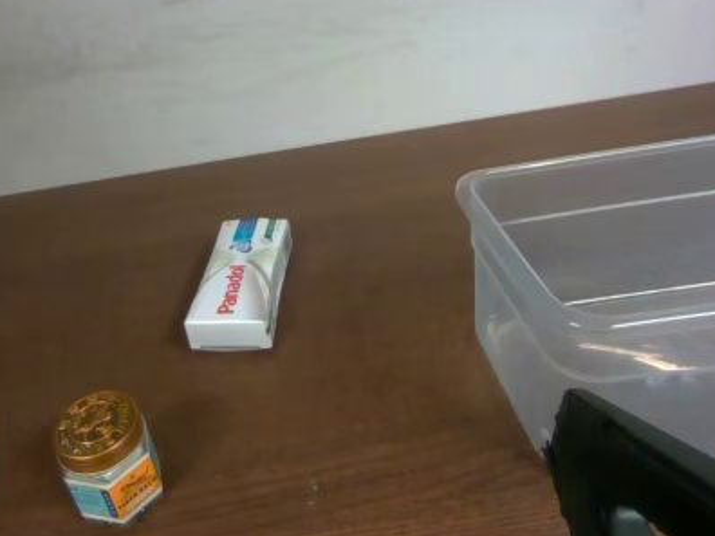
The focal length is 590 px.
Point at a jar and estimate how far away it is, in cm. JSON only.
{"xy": [105, 453], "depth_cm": 24.8}
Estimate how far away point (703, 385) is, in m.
0.23
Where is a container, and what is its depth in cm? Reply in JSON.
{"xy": [663, 249], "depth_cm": 34.1}
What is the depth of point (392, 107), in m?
0.61
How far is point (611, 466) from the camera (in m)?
0.08
